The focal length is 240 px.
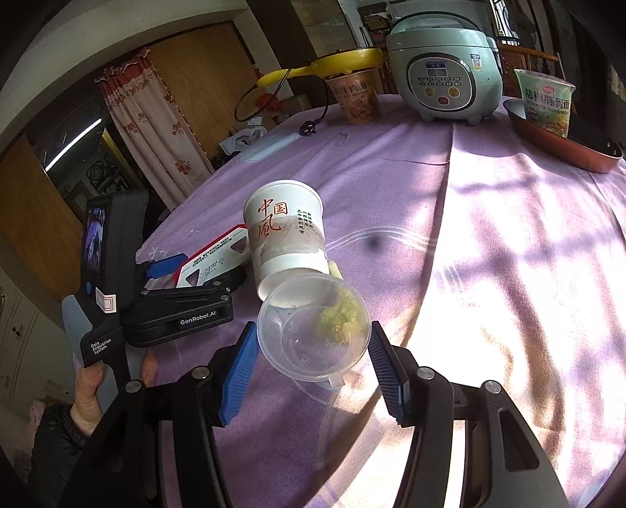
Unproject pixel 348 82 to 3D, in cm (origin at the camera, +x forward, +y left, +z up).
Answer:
(36.3, -6.6, 35.6)

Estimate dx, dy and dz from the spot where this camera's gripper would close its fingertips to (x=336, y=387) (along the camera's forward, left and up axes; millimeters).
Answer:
(1, -12, -36)

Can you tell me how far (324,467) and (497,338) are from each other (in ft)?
0.42

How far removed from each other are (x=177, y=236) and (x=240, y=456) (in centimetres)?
36.2

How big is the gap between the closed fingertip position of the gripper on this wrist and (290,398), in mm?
53

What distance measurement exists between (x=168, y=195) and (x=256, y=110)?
3.647 feet

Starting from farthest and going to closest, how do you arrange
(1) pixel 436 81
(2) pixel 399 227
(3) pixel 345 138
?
1. (3) pixel 345 138
2. (1) pixel 436 81
3. (2) pixel 399 227

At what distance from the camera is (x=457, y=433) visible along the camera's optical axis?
3.51 inches

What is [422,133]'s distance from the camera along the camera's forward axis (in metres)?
0.32

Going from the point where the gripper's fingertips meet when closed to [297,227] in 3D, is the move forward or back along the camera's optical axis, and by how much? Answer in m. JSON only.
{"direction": "forward", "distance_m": 0.033}

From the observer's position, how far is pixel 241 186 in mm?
400

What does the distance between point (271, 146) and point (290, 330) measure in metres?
0.50

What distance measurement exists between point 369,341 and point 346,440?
63 millimetres

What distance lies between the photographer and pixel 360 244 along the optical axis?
0.21m

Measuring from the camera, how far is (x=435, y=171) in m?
0.24

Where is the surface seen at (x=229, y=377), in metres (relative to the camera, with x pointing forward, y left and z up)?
(0.076, 0.030, -0.040)

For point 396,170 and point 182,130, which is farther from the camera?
point 182,130

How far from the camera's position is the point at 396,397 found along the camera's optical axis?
7.1cm

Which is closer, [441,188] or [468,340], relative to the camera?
[468,340]

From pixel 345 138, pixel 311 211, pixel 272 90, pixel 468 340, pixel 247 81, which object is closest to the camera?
pixel 468 340

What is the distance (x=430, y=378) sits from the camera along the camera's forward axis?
0.07 m

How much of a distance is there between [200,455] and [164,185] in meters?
1.96

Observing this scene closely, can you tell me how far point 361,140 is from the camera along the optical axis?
14.36 inches

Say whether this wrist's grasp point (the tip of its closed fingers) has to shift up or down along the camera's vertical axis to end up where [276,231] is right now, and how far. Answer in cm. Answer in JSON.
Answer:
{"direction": "up", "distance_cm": 6.0}

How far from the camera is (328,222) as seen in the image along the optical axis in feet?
0.79

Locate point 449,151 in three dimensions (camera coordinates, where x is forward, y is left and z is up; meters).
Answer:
(0.257, -0.179, 0.153)

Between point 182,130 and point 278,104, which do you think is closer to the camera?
point 182,130
